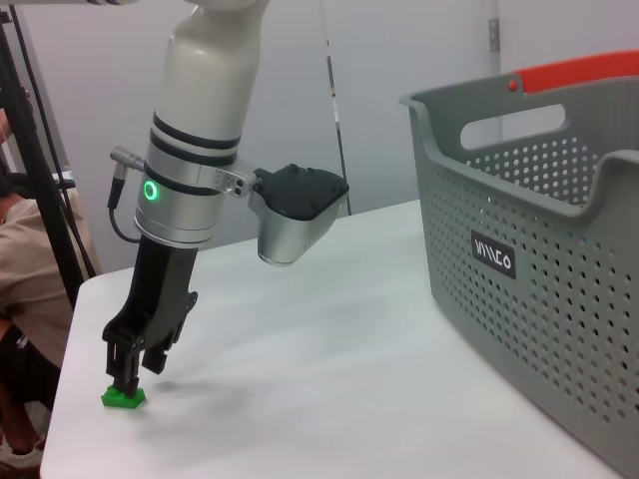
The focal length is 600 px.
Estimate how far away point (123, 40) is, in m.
0.848
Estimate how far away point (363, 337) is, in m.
0.548
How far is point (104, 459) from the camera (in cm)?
44.4
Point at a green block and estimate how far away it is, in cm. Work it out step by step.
Pixel: (122, 399)
Edges: (102, 395), (145, 399)
Size in pixels = √((145 - 102)² + (399 - 395)²) = 43 px
True size ≈ 3.5 cm
Depth = focal length × true size / size in pixels = 600 × 3.5 / 43 = 48.8 cm
